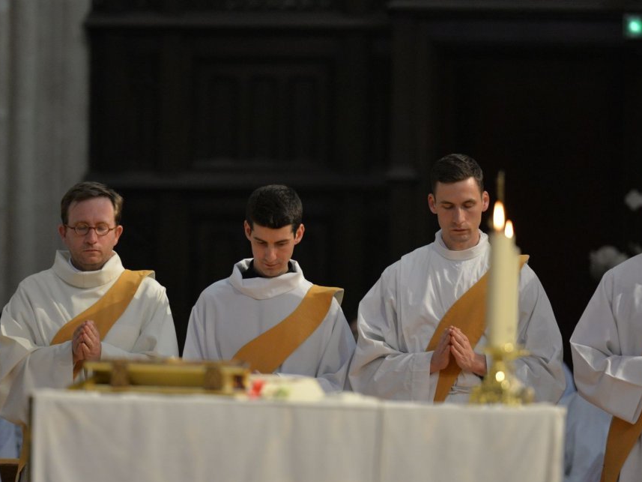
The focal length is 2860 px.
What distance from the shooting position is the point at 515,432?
7216 mm

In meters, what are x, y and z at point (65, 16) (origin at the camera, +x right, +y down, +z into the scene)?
(-1.83, -1.61, 20.51)

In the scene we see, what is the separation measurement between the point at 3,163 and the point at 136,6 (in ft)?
4.95

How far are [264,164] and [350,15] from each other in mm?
1239

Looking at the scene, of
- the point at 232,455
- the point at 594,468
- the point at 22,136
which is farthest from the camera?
the point at 22,136

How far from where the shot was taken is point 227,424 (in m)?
7.19

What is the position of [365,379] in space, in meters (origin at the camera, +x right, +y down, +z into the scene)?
(0.17, 0.52, 10.72)

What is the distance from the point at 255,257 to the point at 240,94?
937cm

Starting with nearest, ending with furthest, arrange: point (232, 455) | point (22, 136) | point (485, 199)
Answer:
point (232, 455), point (485, 199), point (22, 136)

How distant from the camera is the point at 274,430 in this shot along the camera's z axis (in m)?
7.20

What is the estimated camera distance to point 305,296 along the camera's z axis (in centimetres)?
1113

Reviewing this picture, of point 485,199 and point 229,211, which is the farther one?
point 229,211

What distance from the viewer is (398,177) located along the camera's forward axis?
62.4ft

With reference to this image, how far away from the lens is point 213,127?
20626 mm

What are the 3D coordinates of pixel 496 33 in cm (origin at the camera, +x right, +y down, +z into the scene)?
(119, -141, 1951)

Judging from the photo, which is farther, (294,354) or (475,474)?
(294,354)

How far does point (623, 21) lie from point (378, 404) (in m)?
12.2

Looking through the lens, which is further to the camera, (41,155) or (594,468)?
(41,155)

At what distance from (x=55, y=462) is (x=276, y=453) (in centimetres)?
56

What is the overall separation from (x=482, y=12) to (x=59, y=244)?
147 inches

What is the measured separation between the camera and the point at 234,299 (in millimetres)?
11222

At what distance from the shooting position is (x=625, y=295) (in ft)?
35.5

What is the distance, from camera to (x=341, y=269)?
20126 millimetres
